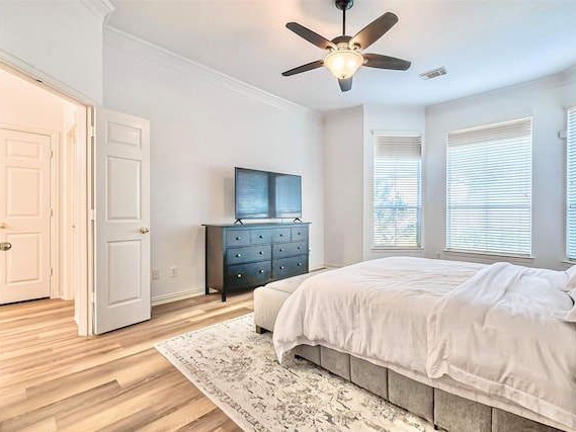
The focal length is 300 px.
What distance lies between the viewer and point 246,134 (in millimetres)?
4404

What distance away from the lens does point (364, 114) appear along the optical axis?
505 centimetres

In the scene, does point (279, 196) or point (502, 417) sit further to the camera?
point (279, 196)

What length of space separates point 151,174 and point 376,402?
3.09 meters

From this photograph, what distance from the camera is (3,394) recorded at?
6.07ft

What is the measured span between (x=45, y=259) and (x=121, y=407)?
9.96ft

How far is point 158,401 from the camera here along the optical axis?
1.76 metres

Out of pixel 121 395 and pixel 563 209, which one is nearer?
pixel 121 395

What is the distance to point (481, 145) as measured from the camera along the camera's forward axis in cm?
444

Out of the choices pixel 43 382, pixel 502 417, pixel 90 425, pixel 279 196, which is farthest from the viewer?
pixel 279 196

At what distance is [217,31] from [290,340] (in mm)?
2941

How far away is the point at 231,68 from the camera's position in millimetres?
3792

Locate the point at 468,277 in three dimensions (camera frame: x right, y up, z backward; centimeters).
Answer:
(131, -45, -214)

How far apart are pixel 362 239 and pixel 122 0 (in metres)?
4.30

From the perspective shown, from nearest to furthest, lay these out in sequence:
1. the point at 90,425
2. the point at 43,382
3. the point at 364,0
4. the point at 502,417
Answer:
the point at 502,417 < the point at 90,425 < the point at 43,382 < the point at 364,0

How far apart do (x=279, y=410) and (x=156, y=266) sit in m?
2.39

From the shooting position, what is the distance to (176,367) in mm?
2129

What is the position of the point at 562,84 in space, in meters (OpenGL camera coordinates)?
(3.50, 1.68, -3.73)

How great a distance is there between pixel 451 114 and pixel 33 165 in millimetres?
5895

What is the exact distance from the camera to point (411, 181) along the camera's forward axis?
5025 mm

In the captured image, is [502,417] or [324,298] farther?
[324,298]

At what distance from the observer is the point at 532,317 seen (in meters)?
1.33

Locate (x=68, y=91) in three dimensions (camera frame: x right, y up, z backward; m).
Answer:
(-1.74, 0.99, -2.43)
